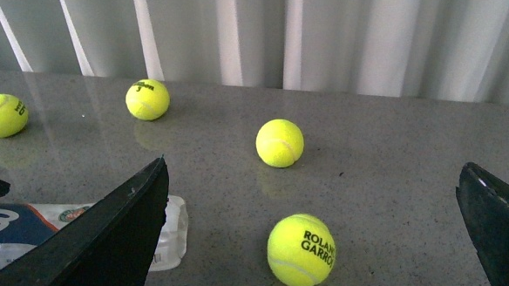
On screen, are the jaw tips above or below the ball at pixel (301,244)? above
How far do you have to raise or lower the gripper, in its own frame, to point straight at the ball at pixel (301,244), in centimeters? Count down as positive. 20.7
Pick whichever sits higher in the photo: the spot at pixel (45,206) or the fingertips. the fingertips
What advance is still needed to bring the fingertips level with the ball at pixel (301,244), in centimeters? 12.6
